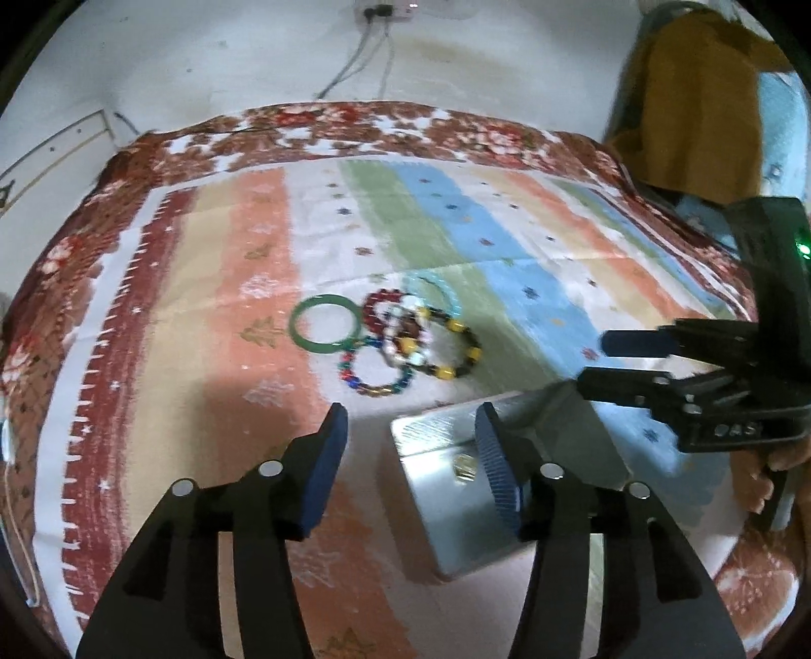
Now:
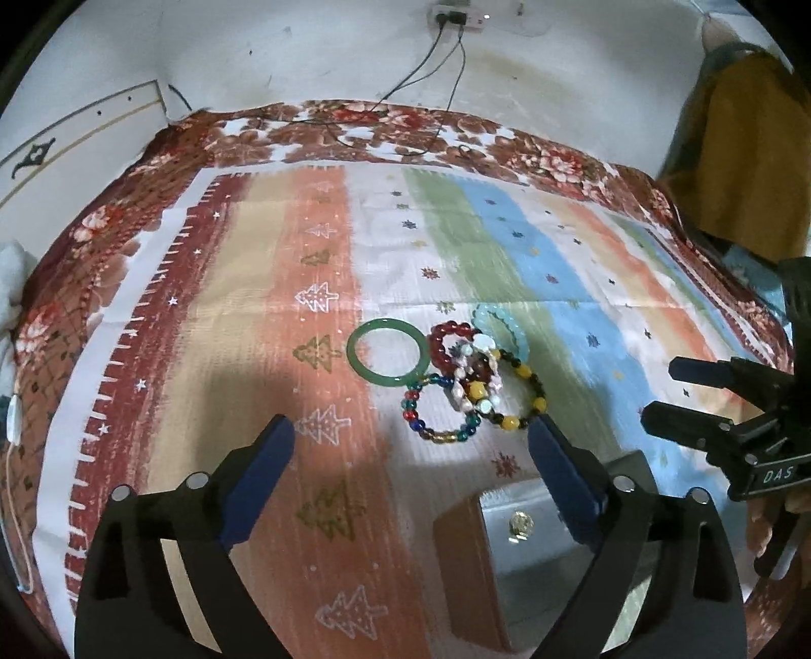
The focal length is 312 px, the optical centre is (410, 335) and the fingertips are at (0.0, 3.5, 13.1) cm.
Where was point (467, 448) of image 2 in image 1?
[402, 398]
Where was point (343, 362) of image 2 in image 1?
[285, 337]
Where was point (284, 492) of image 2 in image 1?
[238, 454]
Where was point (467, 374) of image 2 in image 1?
[398, 333]
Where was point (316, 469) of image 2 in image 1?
[264, 431]
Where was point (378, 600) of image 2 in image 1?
[330, 547]
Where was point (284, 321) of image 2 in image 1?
[231, 311]
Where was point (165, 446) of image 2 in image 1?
[138, 433]
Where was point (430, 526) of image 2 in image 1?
[372, 471]
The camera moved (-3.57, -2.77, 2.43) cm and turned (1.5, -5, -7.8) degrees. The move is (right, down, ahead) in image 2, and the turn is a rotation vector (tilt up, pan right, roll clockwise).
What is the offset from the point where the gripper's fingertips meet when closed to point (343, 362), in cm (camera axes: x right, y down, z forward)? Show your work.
Match in image 1: (285, 337)
Lens distortion: small
Without the rotation = (285, 337) rotated by (-1.5, 5, 7.8) degrees = (316, 330)
Disparity in y = 330 − 362 = -32 px
Pixels from centre = 330 − 335 = -5 px
Depth = (focal length × move down − pixels from centre × move ahead) / disparity = (312 × (-2.77) − (-5) × 2.43) / (-32) = (-864.24 − (-12.15)) / (-32) = -852.09 / (-32) = 26.6 cm
Right of the camera = (x − centre x) × depth / focal length = (343 − 410) × 26.6 / 312 = -5.7 cm
Down from the camera = (y − centre y) × depth / focal length = (362 − 335) × 26.6 / 312 = 2.3 cm
Offset = (right, down, depth) − fingertips = (-5.7, 2.3, 26.6) − (0.0, 3.5, 13.1) = (-5.7, -1.2, 13.5) cm
Would the fingertips close on that exact spot? no
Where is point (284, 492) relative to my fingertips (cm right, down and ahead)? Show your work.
Match in image 1: (238, 454)
Lens distortion: too large to triangulate
Depth ≈ 17.3 cm
Right of the camera ≈ -8.2 cm
Down from the camera ≈ 10.3 cm
Offset = (right, down, depth) − fingertips = (-8.2, 10.3, 17.3) − (0.0, 3.5, 13.1) = (-8.2, 6.8, 4.2) cm
Would the fingertips close on that exact spot? no
